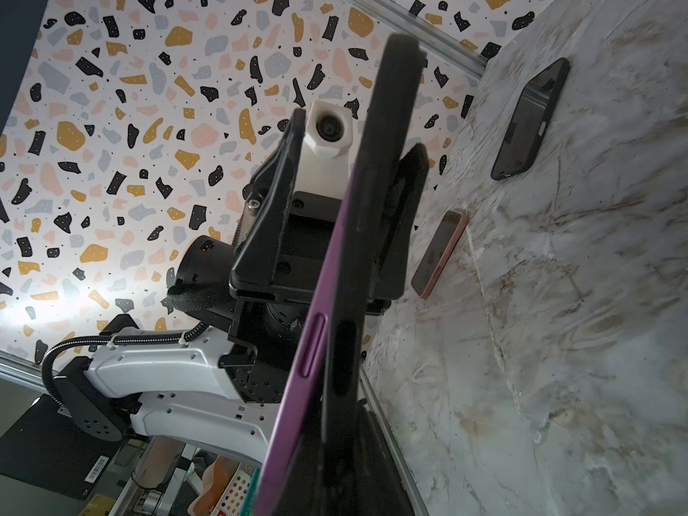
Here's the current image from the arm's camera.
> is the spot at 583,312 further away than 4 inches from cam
yes
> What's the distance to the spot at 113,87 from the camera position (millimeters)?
654 millimeters
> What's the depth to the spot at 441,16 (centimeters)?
65 centimeters
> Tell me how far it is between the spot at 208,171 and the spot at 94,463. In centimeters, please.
70 centimeters
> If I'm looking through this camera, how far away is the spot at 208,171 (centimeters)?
68 centimeters
